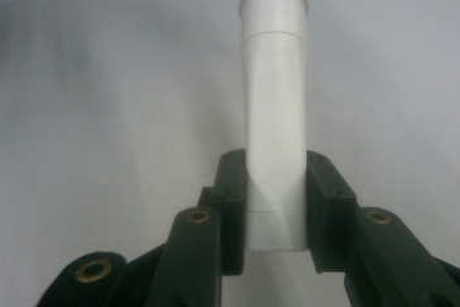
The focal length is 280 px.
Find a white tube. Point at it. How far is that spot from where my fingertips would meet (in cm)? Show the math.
Where the fingertips would meet: pixel (268, 169), depth: about 11.2 cm
White tube: pixel (274, 50), depth: about 8.6 cm
Forward = object depth - fingertip depth = 8.6 - 11.2 = -2.6 cm
Right of the fingertips: about 0.0 cm
Down from the fingertips: about -3.9 cm
Total distance = sqrt(forward^2 + right^2 + down^2) = sqrt((-2.6)^2 + 0.0^2 + (-3.9)^2) = 4.7 cm
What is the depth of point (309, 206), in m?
0.081
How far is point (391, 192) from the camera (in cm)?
15.2
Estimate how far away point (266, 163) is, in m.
0.082
